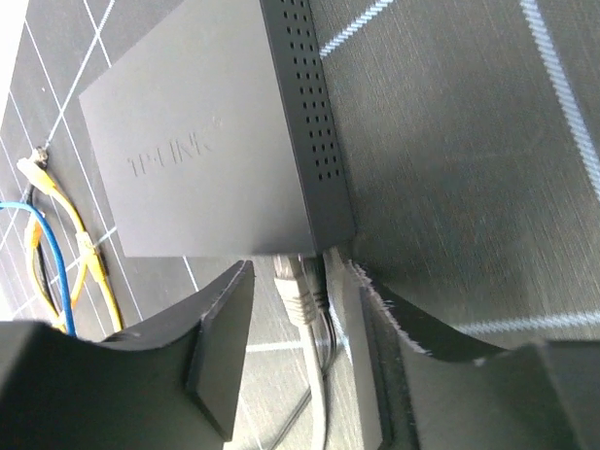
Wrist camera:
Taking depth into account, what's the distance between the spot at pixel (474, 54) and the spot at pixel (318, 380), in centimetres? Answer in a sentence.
Measured in 3D, the distance from the spot at pixel (474, 54) to the spot at pixel (318, 380) is 14.6 centimetres.
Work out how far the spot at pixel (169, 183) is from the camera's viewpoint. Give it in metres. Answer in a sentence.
The camera is separated from the spot at pixel (169, 183) by 0.178 metres.
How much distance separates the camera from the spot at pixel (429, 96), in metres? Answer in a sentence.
The range from the camera to the spot at pixel (429, 96) is 0.116 metres.
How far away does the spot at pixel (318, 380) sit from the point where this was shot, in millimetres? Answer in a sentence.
Seen from the camera, the spot at pixel (318, 380) lies at a depth of 177 millimetres.
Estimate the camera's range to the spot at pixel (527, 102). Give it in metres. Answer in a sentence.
The z-distance from the camera to the spot at pixel (527, 102) is 0.099 metres.
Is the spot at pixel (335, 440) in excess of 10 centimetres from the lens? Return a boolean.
True
